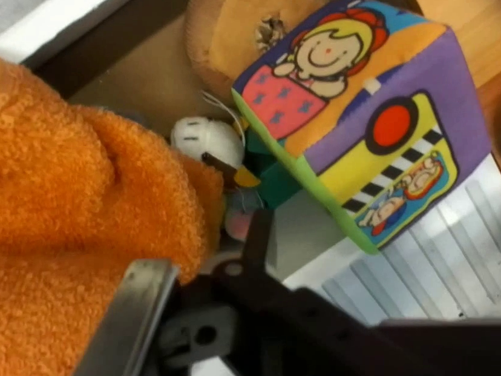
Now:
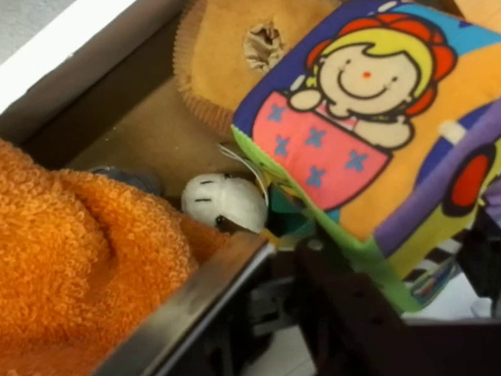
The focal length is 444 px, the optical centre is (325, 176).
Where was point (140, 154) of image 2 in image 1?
[130, 97]
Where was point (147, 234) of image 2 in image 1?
[153, 161]
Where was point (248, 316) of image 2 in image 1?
on the gripper
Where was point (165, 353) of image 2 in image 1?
on the gripper
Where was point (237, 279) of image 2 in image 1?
on the gripper
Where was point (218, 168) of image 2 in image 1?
[201, 111]
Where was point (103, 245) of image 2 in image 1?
[112, 171]
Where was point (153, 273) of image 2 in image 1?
[159, 193]
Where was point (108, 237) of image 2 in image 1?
[115, 164]
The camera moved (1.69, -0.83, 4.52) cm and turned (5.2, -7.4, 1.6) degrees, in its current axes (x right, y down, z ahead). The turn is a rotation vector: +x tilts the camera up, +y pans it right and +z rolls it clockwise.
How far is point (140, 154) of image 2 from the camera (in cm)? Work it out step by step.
Same point in image 1: (130, 97)
Lens distortion: small
Corrected for the turn = (130, 97) rotated by (-5.2, 7.4, -1.6) degrees = (195, 145)
Disparity in x = 195 - 140 = 55 px
Pixels from centre = 195 - 325 = -130 px
Depth = (focal length · move right - pixels from centre · move ahead) / disparity = (444 · 1.69 - (-130) · 4.52) / 55 = (750.36 - (-587.6)) / 55 = 1337.96 / 55 = 24.3 cm
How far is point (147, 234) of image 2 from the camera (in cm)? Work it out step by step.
Same point in image 1: (153, 161)
Lens distortion: small
Corrected for the turn = (153, 161) rotated by (-5.2, 7.4, -1.6) degrees = (216, 205)
Disparity in x = 216 - 147 = 69 px
Pixels from centre = 216 - 325 = -109 px
Depth = (focal length · move right - pixels from centre · move ahead) / disparity = (444 · 1.69 - (-109) · 4.52) / 69 = (750.36 - (-492.68)) / 69 = 1243.04 / 69 = 18.0 cm
